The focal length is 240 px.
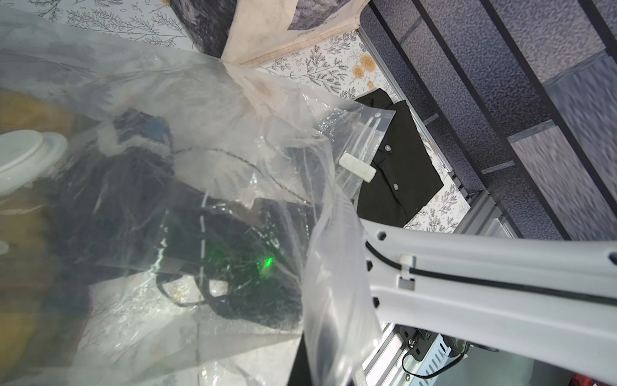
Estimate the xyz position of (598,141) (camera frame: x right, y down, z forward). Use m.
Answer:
(0.497, -0.082, 0.394)

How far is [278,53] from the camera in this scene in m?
0.424

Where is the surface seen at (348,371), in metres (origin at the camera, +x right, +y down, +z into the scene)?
(0.011, 0.046, 0.066)

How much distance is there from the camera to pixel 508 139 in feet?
1.614

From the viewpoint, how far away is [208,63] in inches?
14.87

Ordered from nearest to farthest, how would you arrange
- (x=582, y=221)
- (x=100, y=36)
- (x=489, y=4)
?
(x=100, y=36), (x=489, y=4), (x=582, y=221)

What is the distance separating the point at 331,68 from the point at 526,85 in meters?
0.362

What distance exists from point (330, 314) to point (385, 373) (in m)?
0.405

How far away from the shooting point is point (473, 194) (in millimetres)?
599

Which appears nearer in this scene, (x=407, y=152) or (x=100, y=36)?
(x=100, y=36)

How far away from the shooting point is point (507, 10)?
396 millimetres

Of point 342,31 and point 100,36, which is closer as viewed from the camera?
point 100,36

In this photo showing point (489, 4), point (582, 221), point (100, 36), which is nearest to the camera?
point (100, 36)

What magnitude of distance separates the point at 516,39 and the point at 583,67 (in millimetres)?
105

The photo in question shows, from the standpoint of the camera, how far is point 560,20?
0.357 m

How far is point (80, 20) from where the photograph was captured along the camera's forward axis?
0.344m

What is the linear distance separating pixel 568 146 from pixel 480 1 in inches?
11.65

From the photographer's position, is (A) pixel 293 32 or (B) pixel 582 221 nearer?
(A) pixel 293 32

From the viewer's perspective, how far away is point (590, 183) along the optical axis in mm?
428

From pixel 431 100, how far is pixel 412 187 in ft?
0.792

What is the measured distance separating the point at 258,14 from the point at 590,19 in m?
0.483

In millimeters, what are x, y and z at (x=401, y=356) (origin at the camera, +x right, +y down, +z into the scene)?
(159, 261, 408)

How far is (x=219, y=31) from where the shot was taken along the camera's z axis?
356 mm
